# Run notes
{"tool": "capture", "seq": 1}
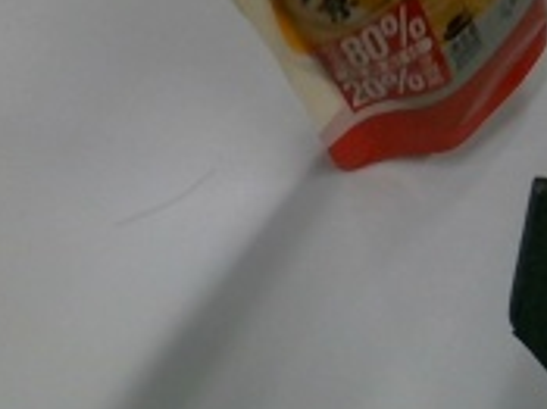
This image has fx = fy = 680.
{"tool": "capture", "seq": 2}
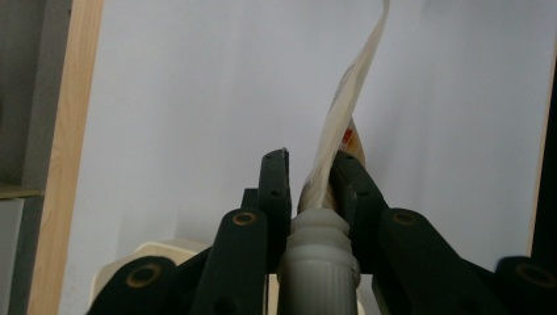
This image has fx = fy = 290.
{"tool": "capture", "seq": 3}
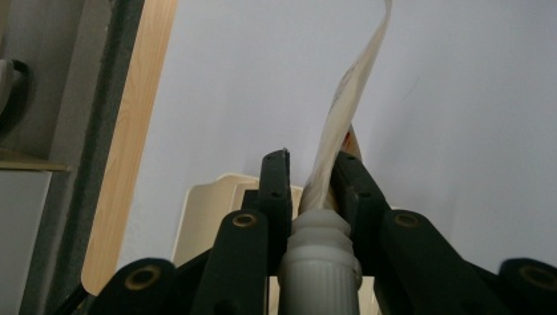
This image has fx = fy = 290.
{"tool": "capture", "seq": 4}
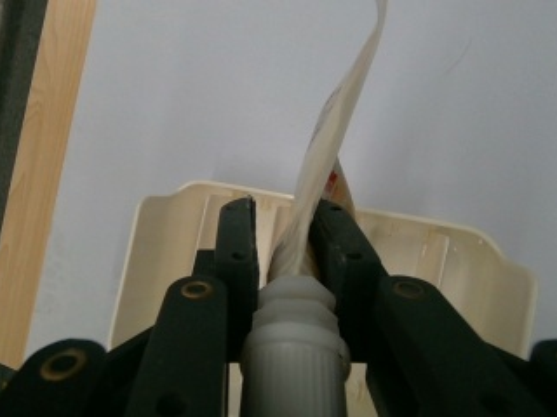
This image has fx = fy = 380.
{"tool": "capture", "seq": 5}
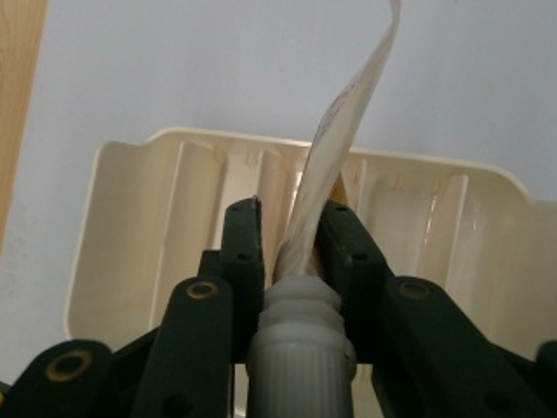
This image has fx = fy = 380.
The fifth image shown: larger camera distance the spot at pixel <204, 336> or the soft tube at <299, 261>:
The soft tube at <299, 261>.
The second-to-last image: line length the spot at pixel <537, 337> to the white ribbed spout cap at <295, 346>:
27.7cm.
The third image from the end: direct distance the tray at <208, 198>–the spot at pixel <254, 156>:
8.2cm.
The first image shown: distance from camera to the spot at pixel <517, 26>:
16.1cm.
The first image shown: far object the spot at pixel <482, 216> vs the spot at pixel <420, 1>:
The spot at pixel <482, 216>.
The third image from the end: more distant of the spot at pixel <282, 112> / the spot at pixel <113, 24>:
The spot at pixel <113, 24>.
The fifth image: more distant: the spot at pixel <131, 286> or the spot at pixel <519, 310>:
The spot at pixel <131, 286>.
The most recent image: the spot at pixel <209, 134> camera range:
23.2cm.
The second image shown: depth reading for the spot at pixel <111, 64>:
36.6cm.
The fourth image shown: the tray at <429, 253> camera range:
28.5cm.
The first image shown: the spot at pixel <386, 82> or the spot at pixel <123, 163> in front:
The spot at pixel <386, 82>.
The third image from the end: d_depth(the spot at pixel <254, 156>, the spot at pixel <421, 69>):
5.3cm.
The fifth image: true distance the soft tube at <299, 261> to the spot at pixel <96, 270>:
16.6cm.
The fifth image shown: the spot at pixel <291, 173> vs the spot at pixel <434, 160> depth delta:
5.5cm.
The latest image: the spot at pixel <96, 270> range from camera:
21.4cm.
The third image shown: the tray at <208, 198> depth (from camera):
31.0cm.
